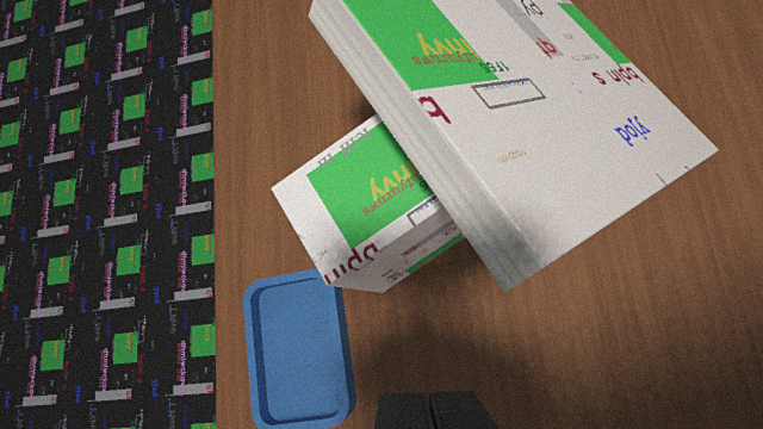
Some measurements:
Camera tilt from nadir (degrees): 17
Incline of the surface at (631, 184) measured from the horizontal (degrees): 44
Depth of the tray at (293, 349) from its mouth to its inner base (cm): 1.0
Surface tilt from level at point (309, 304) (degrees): 0
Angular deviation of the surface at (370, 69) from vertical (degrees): 44
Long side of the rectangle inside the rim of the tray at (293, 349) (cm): 7.1
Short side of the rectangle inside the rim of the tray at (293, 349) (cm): 4.5
